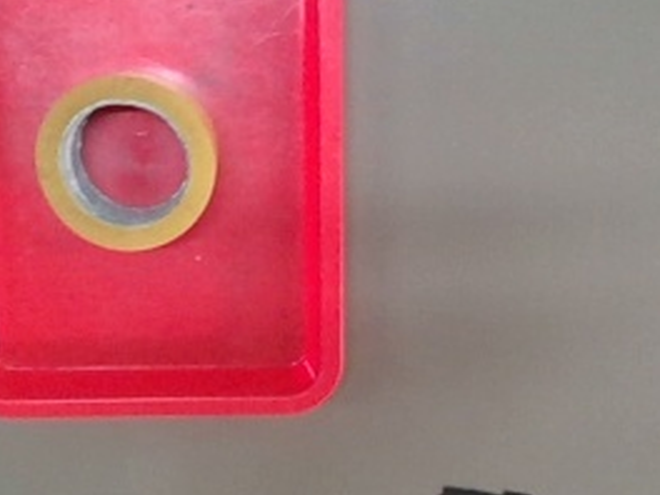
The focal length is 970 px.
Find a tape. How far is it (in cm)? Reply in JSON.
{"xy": [126, 231], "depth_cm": 61.3}
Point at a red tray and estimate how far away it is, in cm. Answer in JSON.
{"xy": [13, 331], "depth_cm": 67.0}
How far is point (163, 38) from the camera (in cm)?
63.3
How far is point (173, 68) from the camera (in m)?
0.636
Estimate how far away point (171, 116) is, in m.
0.596
